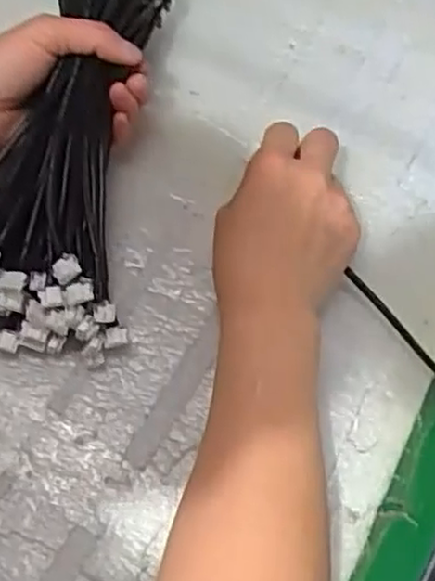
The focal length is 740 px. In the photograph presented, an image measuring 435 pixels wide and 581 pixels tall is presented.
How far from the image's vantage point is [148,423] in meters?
0.398

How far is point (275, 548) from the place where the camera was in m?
0.315

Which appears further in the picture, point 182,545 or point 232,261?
point 232,261

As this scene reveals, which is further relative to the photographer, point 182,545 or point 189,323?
point 189,323

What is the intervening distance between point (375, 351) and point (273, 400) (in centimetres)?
9.6

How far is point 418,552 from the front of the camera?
0.387 meters

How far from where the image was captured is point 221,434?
14.01 inches

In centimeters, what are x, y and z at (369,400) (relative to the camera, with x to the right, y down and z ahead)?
(8.5, 6.1, 40.8)

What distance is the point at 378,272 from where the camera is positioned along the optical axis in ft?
1.438

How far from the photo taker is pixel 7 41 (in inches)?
16.24

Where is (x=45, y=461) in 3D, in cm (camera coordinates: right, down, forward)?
(-9.1, 9.1, 38.5)

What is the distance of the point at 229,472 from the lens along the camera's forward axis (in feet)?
1.120

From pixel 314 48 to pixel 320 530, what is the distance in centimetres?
33.8

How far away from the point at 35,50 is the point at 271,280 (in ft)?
0.609

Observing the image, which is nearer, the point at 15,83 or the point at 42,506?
the point at 42,506

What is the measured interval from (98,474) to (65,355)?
0.228 feet

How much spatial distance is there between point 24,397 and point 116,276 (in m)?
0.089

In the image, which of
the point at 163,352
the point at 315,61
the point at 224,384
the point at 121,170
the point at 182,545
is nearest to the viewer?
the point at 182,545

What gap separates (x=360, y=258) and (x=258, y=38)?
190 millimetres

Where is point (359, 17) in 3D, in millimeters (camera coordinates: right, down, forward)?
(100, -193, 533)

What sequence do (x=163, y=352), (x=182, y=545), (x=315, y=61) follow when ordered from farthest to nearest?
(x=315, y=61) → (x=163, y=352) → (x=182, y=545)

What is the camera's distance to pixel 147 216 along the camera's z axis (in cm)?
45.5

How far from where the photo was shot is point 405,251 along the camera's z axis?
454mm
